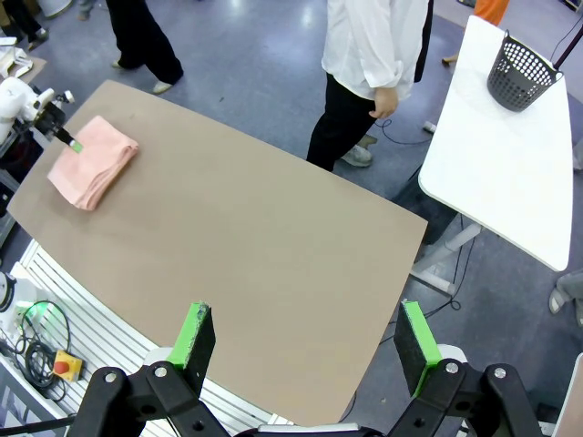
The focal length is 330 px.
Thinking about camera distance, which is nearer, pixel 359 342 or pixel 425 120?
pixel 359 342

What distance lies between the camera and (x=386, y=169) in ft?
6.290

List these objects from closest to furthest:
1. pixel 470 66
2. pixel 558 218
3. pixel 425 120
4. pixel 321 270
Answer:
1. pixel 321 270
2. pixel 558 218
3. pixel 470 66
4. pixel 425 120

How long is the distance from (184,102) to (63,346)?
175.9 centimetres

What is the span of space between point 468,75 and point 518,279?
1.298 metres

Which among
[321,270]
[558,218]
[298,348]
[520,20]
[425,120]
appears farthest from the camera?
[520,20]

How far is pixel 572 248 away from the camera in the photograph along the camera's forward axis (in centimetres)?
173.4

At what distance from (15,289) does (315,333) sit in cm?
90.9

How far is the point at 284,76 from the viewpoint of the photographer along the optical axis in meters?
2.164

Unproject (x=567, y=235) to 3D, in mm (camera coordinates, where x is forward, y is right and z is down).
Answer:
(839, 935, 38)

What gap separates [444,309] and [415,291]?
0.641ft

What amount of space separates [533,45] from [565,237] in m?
2.803

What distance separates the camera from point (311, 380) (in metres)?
0.680

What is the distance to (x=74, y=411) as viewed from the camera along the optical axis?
2.388 feet

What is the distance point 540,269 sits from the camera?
168.4 centimetres

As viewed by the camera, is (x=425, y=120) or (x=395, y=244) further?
(x=425, y=120)

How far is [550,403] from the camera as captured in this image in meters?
1.369

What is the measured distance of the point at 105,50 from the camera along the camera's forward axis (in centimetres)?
230.9

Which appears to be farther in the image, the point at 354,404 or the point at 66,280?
the point at 354,404

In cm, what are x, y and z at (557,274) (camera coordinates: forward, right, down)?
(167.2, 177.0, 33.6)

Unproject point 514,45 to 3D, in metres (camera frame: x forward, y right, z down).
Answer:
(1.020, 0.939, -0.763)

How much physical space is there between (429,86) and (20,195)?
8.419ft

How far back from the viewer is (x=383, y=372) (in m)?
1.518
